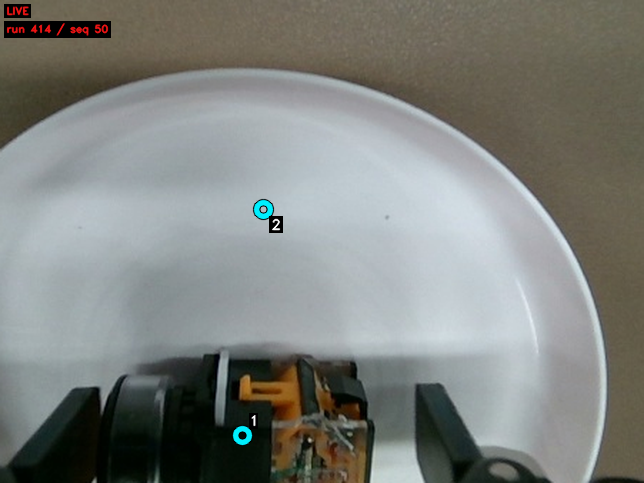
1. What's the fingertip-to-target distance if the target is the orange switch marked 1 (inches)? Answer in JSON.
{"estimate_in": 1.4}
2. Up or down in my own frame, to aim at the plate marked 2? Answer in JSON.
{"estimate": "up"}
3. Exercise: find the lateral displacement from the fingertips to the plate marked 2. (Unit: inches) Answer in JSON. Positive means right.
{"right_in": 0.1}
